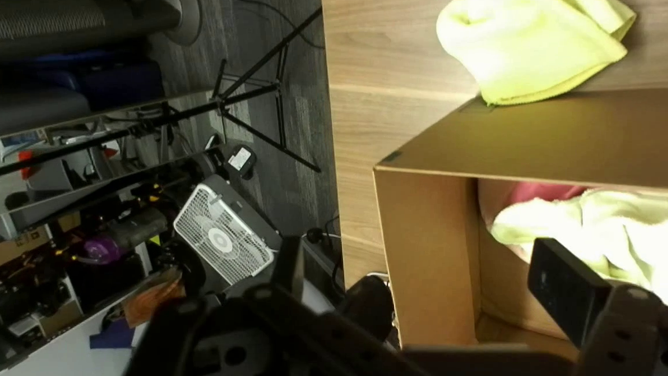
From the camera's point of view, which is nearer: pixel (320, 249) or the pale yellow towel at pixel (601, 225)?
pale yellow towel at pixel (601, 225)

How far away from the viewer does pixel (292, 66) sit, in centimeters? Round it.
168

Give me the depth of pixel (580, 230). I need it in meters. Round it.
0.49

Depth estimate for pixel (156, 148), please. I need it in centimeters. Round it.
307

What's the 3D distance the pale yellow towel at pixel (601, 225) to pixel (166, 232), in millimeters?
2596

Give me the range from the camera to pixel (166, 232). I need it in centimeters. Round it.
267

